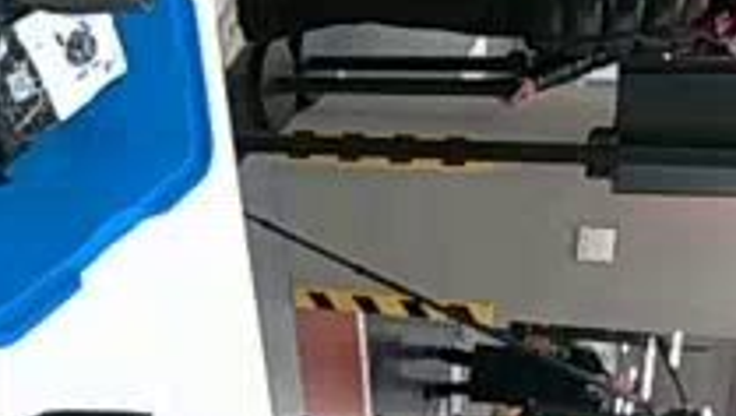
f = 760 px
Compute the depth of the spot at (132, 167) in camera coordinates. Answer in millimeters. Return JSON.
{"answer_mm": 493}
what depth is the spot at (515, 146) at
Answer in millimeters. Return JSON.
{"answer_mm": 1781}
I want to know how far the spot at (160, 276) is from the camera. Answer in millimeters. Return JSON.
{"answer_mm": 628}
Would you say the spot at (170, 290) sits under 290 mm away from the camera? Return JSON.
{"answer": false}
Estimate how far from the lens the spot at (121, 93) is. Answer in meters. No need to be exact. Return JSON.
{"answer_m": 0.50}
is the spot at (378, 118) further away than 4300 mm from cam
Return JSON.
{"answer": false}
